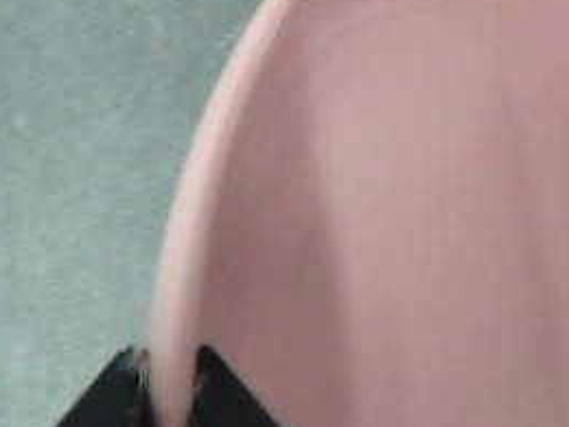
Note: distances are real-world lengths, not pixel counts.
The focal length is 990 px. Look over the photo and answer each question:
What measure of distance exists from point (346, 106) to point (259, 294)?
4.1 cm

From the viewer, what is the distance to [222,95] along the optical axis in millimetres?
149

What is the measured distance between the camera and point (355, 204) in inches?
7.40

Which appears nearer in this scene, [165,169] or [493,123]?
[493,123]

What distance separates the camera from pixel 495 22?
208 mm

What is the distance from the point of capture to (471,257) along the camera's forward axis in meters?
0.203

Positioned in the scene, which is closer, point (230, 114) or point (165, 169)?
point (230, 114)

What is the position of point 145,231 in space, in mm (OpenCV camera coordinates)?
(-57, 7, 404)

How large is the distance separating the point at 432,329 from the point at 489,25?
63 millimetres

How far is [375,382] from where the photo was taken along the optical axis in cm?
18.6

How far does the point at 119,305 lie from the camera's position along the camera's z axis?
1.344ft

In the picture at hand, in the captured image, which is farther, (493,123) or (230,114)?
(493,123)

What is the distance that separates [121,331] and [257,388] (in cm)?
25.3

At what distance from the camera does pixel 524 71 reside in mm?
214

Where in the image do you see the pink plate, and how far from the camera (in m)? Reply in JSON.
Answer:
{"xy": [480, 274], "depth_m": 0.203}

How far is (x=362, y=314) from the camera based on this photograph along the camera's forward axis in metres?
0.187

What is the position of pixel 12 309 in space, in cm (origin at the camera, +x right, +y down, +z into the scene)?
(-12.4, 4.5, 44.8)

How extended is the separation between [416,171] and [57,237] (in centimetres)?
26.9
